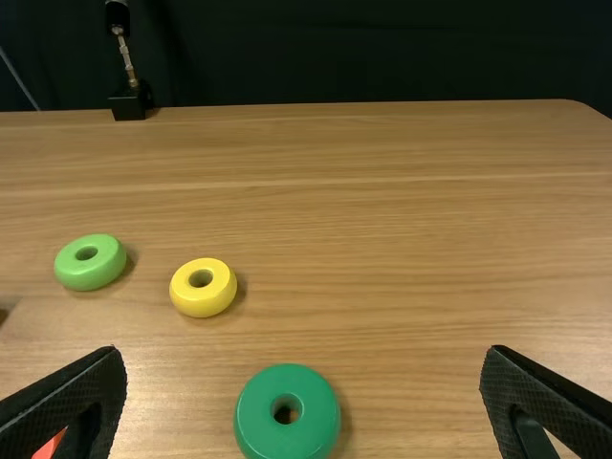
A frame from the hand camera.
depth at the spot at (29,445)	6.5 cm
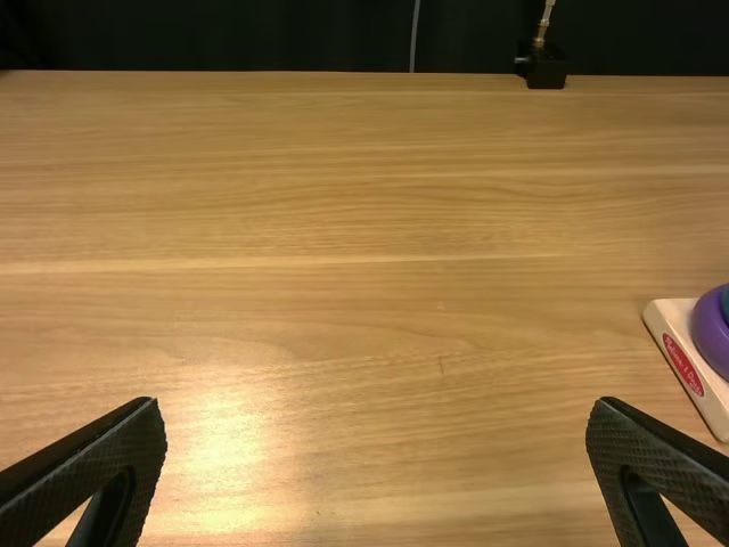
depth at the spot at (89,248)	30.7 cm
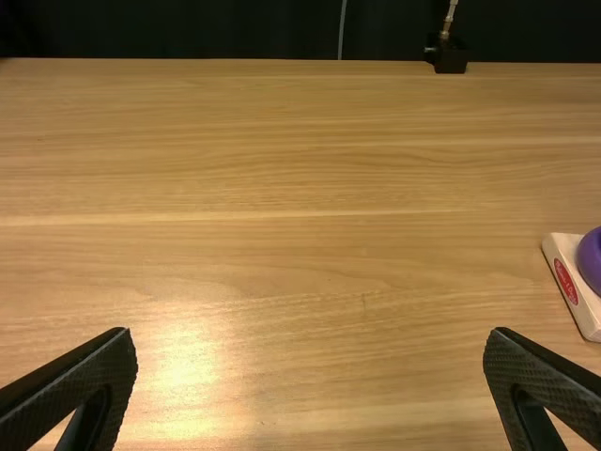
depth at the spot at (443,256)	28.1 cm
